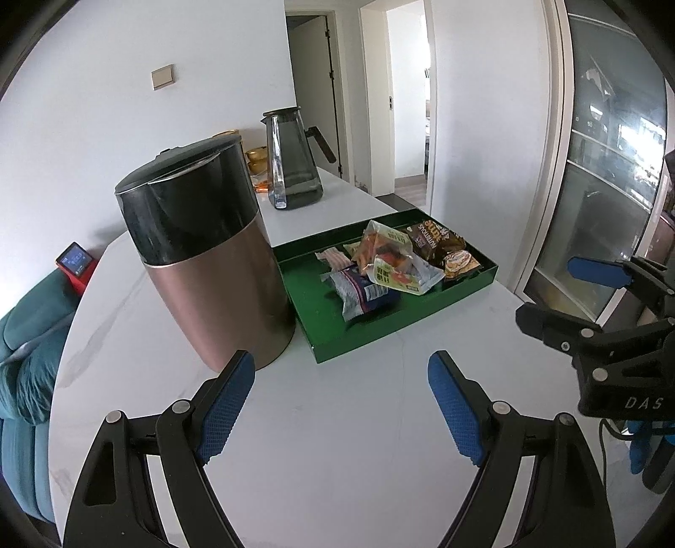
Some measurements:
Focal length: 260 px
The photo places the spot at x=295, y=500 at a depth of 18cm.
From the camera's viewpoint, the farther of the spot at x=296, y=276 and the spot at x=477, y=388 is the spot at x=296, y=276.
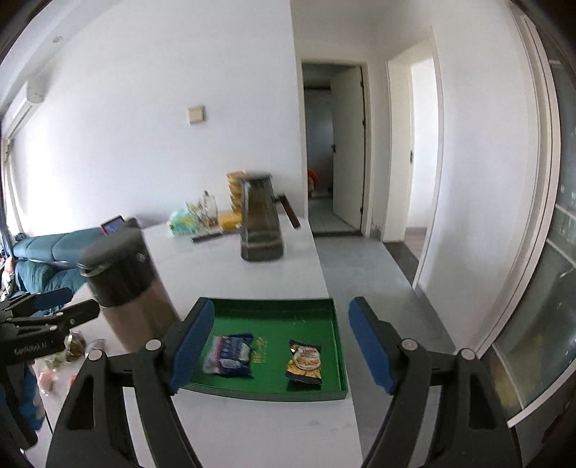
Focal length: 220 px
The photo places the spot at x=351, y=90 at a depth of 204cm.
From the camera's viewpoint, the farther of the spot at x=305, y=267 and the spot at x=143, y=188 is the spot at x=143, y=188.
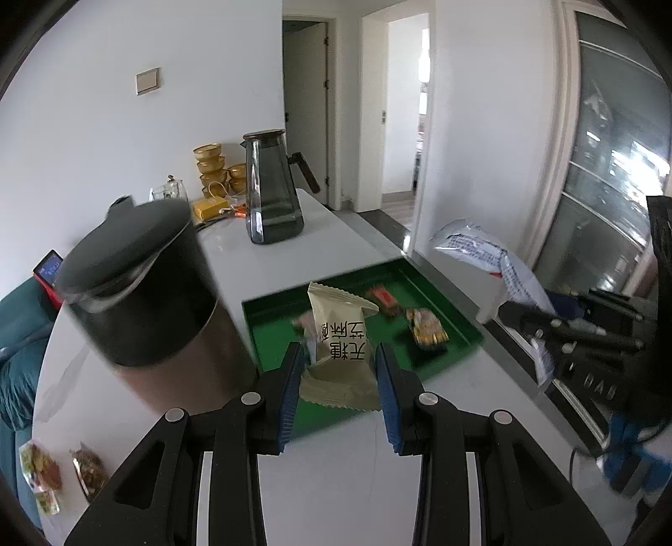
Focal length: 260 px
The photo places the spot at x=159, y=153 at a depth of 65cm.
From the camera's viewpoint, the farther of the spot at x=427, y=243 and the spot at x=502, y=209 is the spot at x=427, y=243.
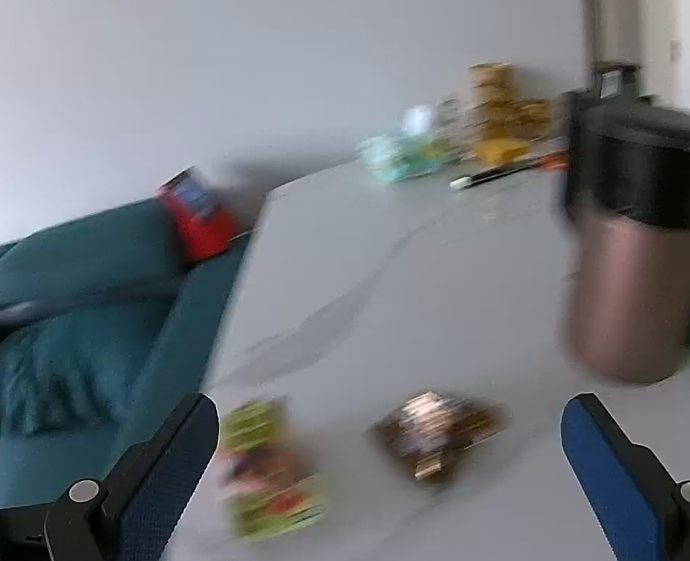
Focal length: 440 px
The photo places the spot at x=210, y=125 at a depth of 106cm.
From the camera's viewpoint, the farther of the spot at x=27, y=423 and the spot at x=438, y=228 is the spot at x=27, y=423.
